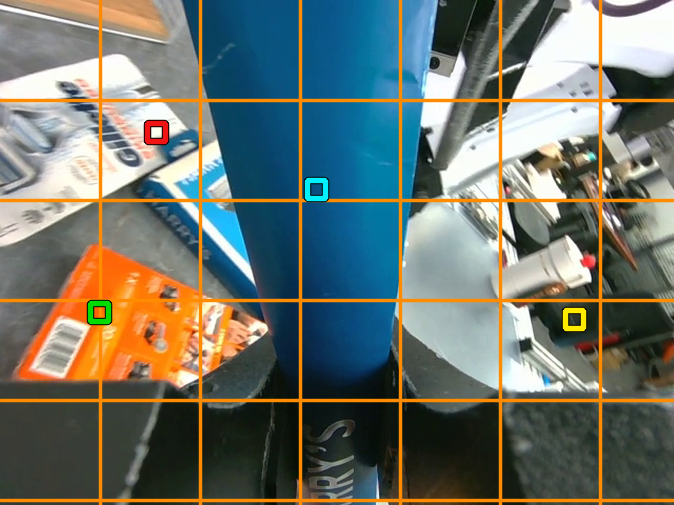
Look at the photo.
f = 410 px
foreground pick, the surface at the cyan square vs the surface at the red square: surface at the cyan square
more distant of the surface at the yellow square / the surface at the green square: surface at the yellow square
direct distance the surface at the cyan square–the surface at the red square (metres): 0.363
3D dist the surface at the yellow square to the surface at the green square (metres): 2.576
